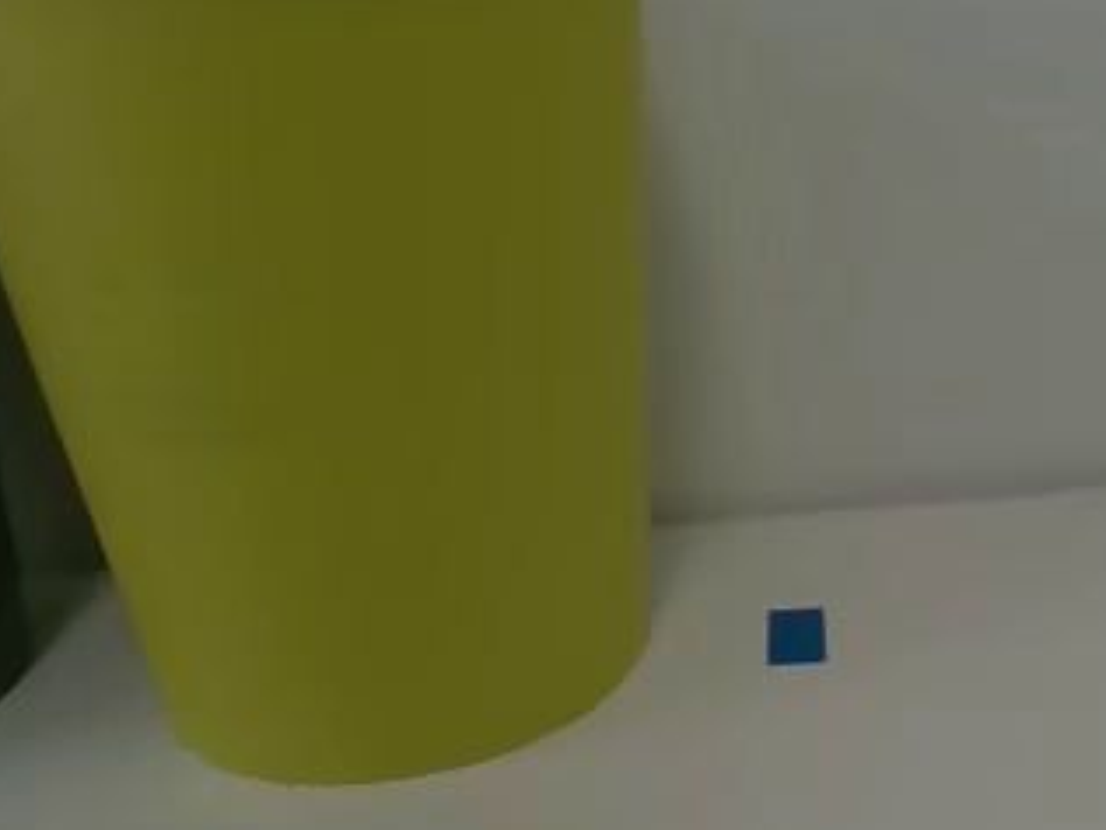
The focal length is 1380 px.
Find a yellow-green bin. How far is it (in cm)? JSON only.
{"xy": [341, 330], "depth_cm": 33.8}
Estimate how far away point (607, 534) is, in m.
0.414
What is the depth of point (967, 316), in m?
0.530
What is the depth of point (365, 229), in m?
0.330
